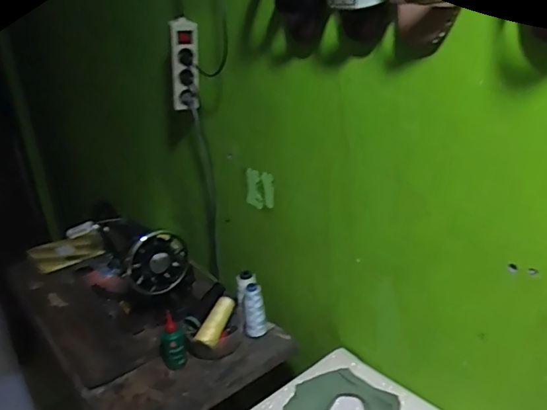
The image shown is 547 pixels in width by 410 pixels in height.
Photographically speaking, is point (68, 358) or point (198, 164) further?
point (198, 164)

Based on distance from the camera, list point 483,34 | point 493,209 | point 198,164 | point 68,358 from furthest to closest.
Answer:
point 198,164, point 68,358, point 493,209, point 483,34

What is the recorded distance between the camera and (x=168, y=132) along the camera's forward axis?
1125 mm

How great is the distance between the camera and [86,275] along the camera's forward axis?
1165 mm

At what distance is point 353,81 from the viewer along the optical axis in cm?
67.4

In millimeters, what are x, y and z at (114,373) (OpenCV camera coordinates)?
(-300, 319, 867)

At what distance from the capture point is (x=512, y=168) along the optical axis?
1.791ft

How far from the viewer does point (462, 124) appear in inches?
22.80

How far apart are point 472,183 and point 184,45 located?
0.60 m

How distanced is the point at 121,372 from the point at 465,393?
0.61 m

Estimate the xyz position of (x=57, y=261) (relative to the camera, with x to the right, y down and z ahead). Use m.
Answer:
(-0.620, 0.163, 1.318)

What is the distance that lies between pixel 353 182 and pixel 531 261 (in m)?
0.29

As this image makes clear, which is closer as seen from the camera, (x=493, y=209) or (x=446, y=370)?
(x=493, y=209)

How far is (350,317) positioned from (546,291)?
1.170ft

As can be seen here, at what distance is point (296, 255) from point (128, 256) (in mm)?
328

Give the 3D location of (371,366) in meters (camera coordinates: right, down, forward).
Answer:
(0.180, 0.296, 0.842)

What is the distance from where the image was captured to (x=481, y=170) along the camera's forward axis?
0.58m

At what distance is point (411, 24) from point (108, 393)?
791mm

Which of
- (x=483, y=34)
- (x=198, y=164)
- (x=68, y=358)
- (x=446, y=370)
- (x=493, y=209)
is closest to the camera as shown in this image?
(x=483, y=34)

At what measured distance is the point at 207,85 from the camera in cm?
94.3

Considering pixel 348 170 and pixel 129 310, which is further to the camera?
pixel 129 310

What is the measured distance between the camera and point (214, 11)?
0.90 m

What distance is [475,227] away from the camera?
1.994 feet
